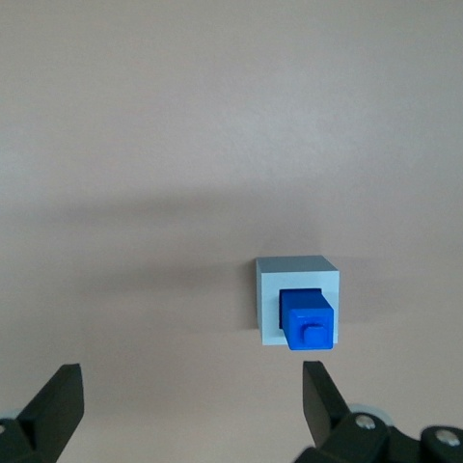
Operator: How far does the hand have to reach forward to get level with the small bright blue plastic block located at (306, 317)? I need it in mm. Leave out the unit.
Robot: 218
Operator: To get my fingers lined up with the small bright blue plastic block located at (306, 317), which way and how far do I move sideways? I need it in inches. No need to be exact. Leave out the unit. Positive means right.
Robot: 4
